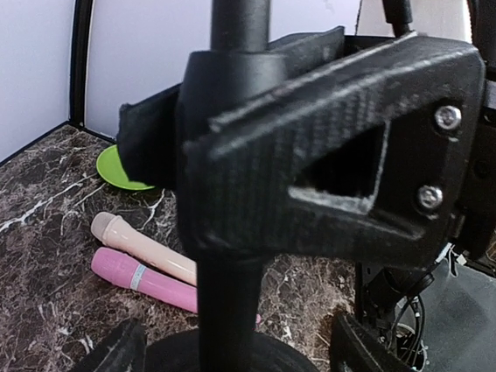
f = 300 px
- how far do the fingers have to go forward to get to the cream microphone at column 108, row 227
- 27.0 cm
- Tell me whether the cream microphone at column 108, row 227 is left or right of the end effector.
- left
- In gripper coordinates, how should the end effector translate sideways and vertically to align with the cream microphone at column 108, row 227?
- 17.6 cm left and 14.1 cm down
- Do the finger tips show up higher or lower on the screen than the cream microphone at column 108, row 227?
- lower
